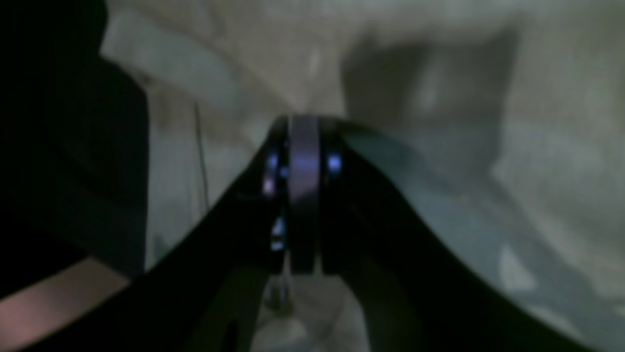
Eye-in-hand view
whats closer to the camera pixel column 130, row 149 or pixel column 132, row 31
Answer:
Of pixel column 130, row 149 and pixel column 132, row 31, the shallower in depth is pixel column 132, row 31.
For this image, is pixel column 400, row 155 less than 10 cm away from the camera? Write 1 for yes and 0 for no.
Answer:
0
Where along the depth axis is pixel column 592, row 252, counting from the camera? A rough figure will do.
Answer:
The camera sees pixel column 592, row 252 at a depth of 12 cm.
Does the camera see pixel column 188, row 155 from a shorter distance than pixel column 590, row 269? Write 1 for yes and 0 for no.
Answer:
0
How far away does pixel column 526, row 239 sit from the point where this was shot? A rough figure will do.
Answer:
From where the picture was taken, pixel column 526, row 239 is about 13 cm away.
